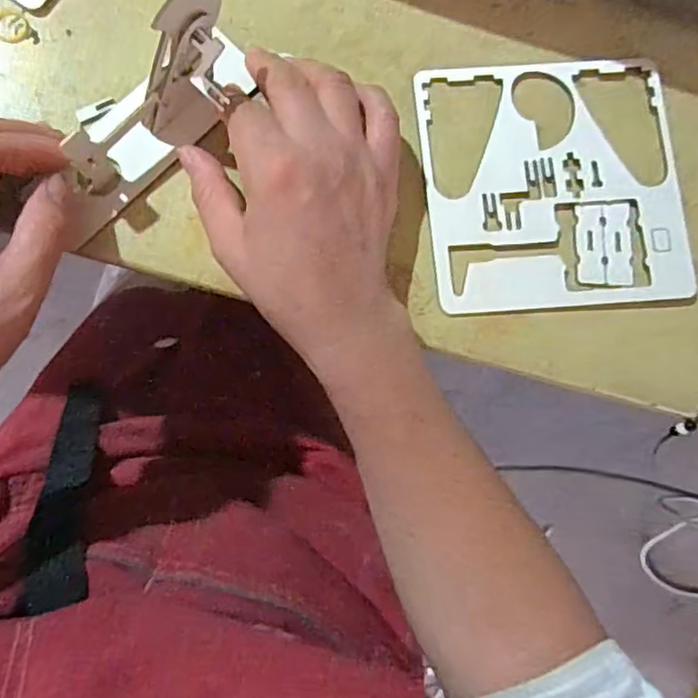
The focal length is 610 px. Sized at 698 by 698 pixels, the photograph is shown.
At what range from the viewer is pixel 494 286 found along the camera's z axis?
35.1cm

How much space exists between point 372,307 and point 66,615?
0.194 meters

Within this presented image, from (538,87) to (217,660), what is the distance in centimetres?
33.9

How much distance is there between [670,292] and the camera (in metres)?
0.365

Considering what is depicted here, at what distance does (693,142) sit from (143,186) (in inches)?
12.67

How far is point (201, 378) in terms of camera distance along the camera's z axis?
56.3cm

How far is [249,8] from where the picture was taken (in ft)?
1.114

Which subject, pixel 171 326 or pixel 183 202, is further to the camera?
pixel 171 326

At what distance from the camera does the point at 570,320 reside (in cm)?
36.3

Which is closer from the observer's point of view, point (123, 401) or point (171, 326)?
point (123, 401)

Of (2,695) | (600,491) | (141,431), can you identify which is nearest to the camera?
(2,695)

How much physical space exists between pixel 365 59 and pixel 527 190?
11.9 centimetres

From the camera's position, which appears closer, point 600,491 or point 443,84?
point 443,84

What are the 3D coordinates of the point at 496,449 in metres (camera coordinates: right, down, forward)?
(0.257, 0.173, 1.174)

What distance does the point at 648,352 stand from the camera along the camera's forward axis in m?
0.368

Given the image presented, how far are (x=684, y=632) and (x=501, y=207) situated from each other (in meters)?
1.100

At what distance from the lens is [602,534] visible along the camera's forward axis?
1234 mm

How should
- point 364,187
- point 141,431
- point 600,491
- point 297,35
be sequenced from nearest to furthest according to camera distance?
point 364,187 < point 297,35 < point 141,431 < point 600,491

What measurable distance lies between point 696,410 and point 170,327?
18.16 inches

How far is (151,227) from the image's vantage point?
12.58 inches

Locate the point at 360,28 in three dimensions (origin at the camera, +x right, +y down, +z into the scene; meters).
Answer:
(0.006, -0.189, 0.350)

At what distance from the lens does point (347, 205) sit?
0.289 metres

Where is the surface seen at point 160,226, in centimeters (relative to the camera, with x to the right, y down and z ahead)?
(-10.4, -6.8, 32.1)
